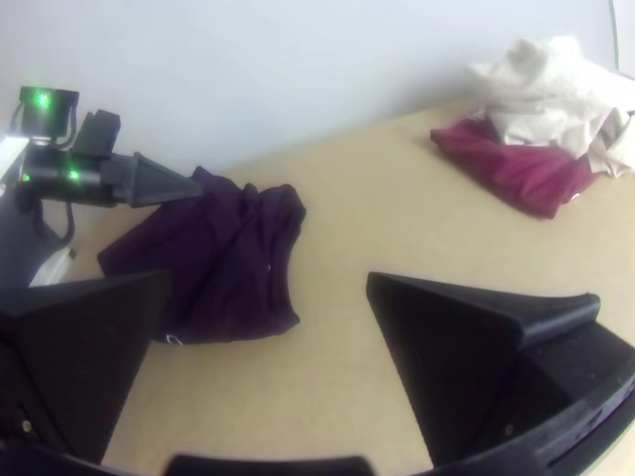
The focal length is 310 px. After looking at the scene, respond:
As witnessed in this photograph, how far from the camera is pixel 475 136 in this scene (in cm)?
35.8

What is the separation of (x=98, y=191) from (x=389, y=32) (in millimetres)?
553

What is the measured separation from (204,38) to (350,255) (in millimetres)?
533

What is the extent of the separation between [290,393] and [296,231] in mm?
206

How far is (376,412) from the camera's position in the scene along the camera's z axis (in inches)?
8.93

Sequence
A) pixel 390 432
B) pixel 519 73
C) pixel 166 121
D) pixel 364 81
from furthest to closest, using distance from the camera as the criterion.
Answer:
1. pixel 166 121
2. pixel 364 81
3. pixel 519 73
4. pixel 390 432

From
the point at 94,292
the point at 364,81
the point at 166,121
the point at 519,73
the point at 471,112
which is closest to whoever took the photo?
the point at 94,292

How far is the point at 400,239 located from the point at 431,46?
42.2 cm

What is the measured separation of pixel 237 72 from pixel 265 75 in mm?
61

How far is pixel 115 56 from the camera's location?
545 mm

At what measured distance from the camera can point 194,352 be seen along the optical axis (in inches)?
13.45

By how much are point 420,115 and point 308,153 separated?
210mm

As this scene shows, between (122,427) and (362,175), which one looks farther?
(362,175)

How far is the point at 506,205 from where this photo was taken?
297 mm

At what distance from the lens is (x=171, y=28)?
1.641ft

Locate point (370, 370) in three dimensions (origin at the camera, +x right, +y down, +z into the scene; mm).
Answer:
(49, 116, 255)

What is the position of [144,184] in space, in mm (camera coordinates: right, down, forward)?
(-173, -51, 277)

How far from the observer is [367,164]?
45.1 cm

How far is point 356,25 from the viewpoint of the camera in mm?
487

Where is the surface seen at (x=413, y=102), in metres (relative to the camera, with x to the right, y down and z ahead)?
(0.212, -0.277, 0.597)

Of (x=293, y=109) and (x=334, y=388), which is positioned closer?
(x=334, y=388)

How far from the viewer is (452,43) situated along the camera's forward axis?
0.485 meters
